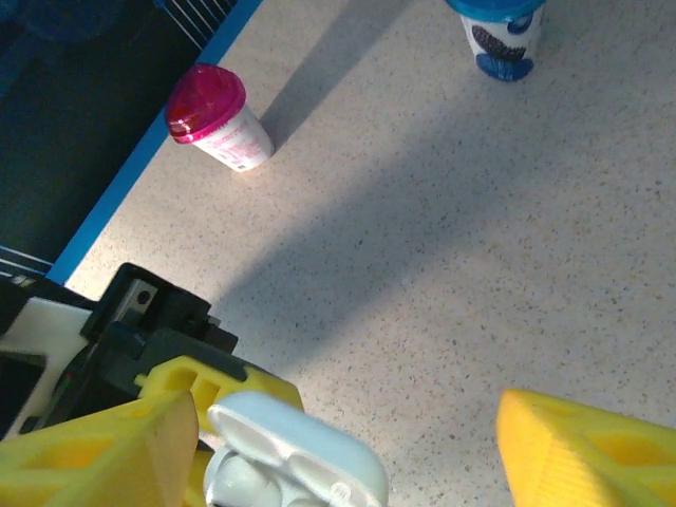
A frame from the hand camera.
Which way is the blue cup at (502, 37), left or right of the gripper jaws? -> Right.
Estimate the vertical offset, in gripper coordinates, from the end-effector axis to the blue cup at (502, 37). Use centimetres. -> Up: 8.7 cm.
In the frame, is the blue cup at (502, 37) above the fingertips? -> Yes.
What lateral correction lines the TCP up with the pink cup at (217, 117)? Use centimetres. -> Left: 13.2 cm.
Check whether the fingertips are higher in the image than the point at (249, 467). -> Yes.
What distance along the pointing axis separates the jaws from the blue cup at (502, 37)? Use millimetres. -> About 344 mm.
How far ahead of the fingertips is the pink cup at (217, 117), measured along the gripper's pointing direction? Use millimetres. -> About 385 mm.
